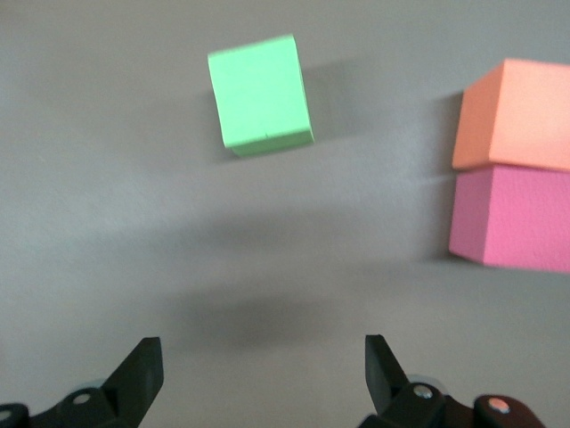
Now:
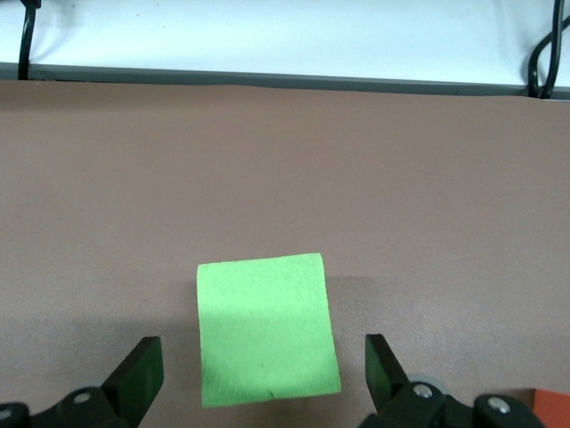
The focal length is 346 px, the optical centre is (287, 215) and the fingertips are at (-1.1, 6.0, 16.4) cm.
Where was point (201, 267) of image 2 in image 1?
[210, 59]
